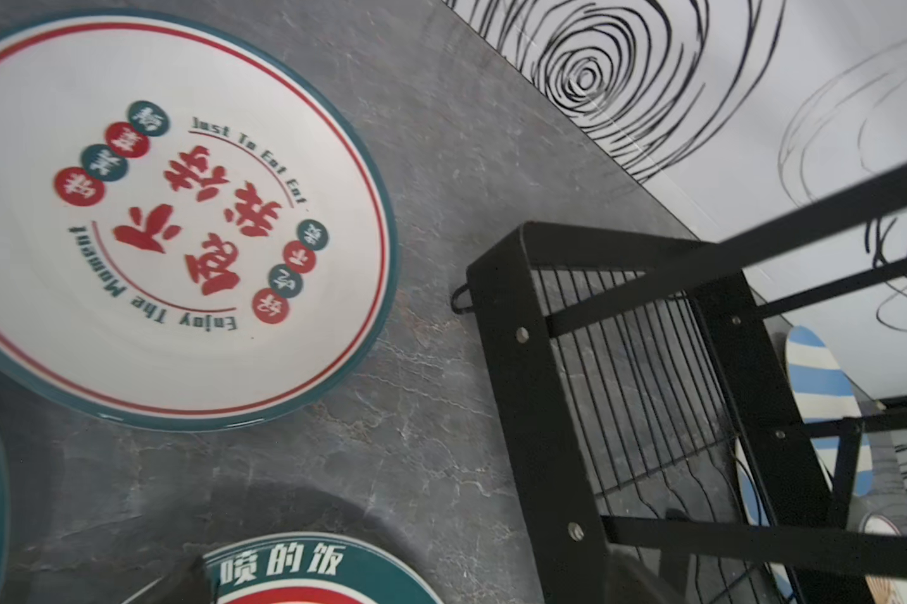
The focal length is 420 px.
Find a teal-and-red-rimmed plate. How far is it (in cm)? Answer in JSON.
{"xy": [151, 220], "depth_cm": 20.5}
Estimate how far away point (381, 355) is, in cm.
25.0
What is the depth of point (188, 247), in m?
0.21
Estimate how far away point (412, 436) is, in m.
0.25
